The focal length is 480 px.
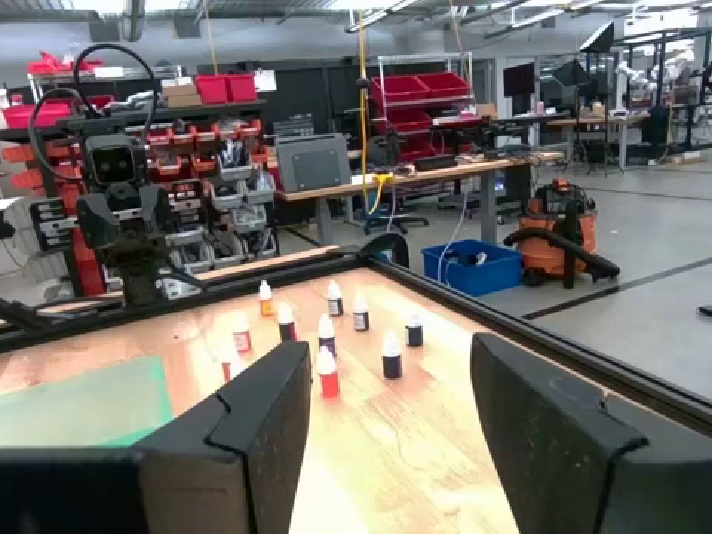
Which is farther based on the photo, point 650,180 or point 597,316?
point 650,180

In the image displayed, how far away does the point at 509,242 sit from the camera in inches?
119.95

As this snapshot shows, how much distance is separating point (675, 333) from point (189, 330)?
2.292 metres

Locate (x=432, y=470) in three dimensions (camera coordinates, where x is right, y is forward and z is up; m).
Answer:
(0.055, 0.346, -0.148)

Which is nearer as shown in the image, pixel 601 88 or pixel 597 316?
pixel 597 316

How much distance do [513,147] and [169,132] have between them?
2.431 metres

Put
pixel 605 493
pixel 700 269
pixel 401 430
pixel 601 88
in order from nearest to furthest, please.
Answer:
pixel 605 493 < pixel 401 430 < pixel 700 269 < pixel 601 88

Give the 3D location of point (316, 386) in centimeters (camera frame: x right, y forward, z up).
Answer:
(-4.0, 47.9, -12.0)

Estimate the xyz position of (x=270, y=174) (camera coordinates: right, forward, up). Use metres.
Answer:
(-0.451, 2.511, 0.487)

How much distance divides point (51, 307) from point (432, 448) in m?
0.692

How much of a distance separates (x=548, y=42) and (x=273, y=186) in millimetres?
4482

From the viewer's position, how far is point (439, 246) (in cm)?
315.5

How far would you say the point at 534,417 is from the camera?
78 mm

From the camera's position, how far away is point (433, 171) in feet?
9.153

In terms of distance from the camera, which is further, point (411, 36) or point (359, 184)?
point (411, 36)

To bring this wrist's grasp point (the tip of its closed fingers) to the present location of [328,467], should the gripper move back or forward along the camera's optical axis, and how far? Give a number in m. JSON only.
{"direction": "forward", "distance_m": 0.252}

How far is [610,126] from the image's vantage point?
211.39 inches

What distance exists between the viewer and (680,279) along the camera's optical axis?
278.7cm

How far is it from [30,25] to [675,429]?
5.995 meters

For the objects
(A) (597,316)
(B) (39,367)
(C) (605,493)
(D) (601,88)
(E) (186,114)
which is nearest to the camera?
(C) (605,493)

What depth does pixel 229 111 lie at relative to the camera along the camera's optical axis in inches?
91.97

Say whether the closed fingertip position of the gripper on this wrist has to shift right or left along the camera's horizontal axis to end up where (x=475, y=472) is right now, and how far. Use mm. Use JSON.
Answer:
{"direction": "right", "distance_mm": 76}

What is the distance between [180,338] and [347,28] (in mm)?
5137

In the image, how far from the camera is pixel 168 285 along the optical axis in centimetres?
75.7

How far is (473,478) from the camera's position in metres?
0.333

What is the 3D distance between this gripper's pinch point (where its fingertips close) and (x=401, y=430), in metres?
0.311

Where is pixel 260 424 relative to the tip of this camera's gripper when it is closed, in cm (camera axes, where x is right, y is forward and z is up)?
(-2.1, -4.6, -0.2)
